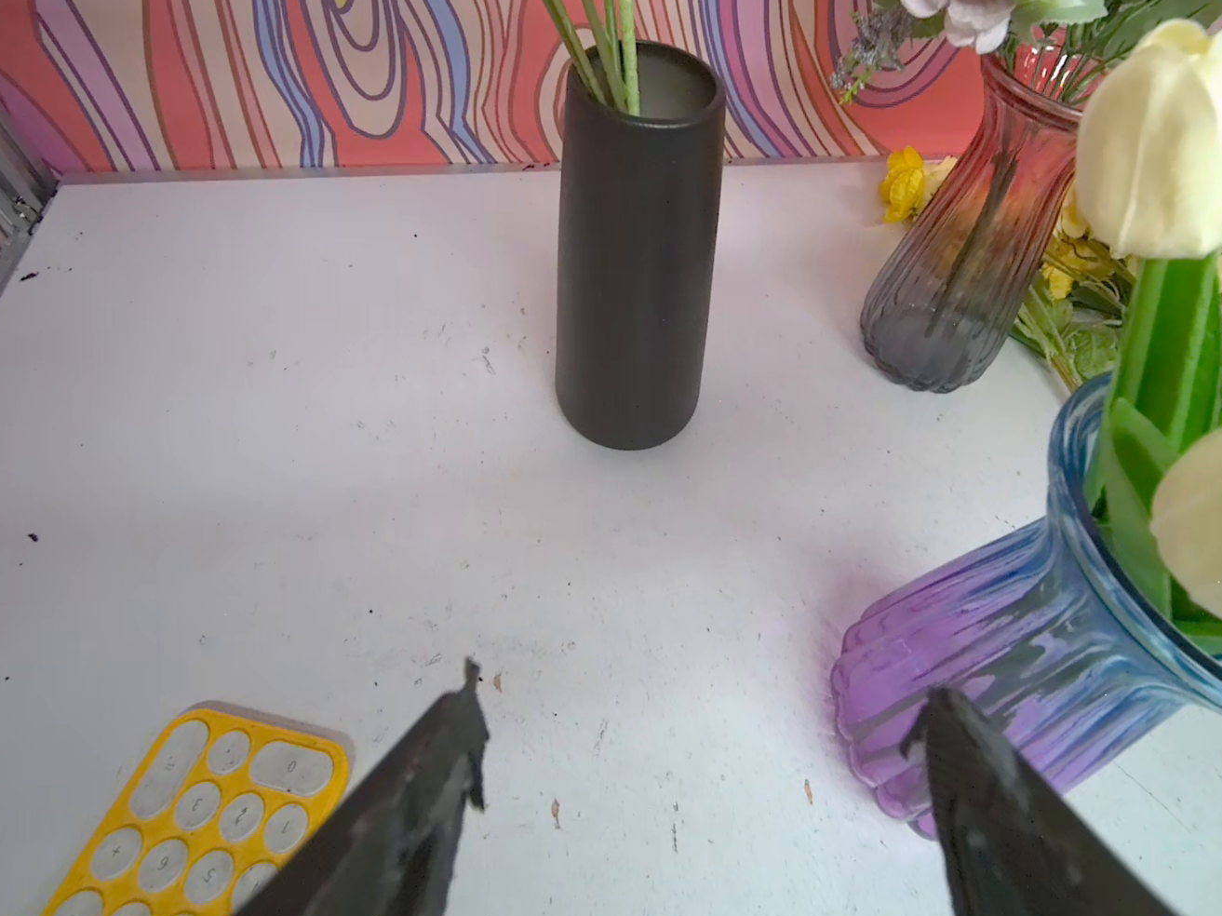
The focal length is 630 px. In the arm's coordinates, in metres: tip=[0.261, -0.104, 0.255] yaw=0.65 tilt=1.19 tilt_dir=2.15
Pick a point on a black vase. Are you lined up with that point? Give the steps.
Black vase: pixel (639, 166)
Spot straight below the gripper: (611, 879)
Error right in the image: about -0.017 m (measured in the arm's xy plane; from this camera angle, the point appears right of the landing spot)
Error up in the image: about 0.211 m
Image right, in the arm's axes = (cos(yaw), sin(yaw)) = (cos(0.65), sin(0.65)) = (0.796, 0.605)
Image up, in the arm's axes = (-sin(yaw), cos(yaw)) = (-0.605, 0.796)
Move = error right * image right + error up * image up = -0.017 * (0.796, 0.605) + 0.211 * (-0.605, 0.796) = (-0.141, 0.158) m
Target = tip + move = (0.261, -0.104) + (-0.141, 0.158) = (0.120, 0.054) m
Length of the move = sqrt((-0.141)^2 + 0.158^2) = 0.212 m
Lined up (within 0.02 m)? 0.212 >= 0.02, so no
